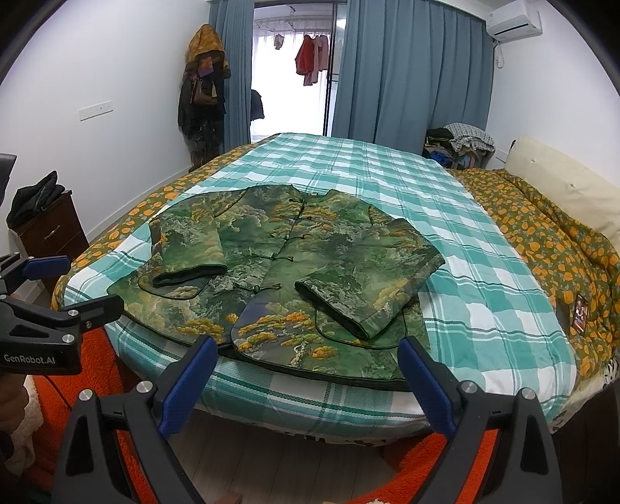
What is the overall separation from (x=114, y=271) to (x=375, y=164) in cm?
124.7

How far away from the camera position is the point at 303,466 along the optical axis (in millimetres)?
510

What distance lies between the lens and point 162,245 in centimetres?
39.8

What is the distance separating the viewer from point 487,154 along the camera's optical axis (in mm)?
1689

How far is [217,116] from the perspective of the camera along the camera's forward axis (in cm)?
200.0

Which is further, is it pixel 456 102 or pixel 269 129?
pixel 269 129

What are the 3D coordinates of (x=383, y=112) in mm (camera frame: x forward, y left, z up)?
(1939, -799, 1588)

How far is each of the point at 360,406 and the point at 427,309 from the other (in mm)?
225

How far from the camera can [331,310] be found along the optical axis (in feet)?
1.100

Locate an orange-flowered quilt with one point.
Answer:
(550, 240)

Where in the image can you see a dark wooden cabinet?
(50,233)

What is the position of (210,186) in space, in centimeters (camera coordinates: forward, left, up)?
(77.1, 33.9, 29.4)

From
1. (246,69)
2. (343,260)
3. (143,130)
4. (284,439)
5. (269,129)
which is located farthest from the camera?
(269,129)

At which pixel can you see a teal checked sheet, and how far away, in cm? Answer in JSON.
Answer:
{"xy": [388, 171], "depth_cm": 111.1}

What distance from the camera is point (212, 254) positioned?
1.377ft

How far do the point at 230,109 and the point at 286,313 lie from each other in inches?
105.54

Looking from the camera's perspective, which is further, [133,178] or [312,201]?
[133,178]

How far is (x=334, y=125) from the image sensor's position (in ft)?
7.124

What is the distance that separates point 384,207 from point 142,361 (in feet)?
2.537

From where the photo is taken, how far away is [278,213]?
614mm
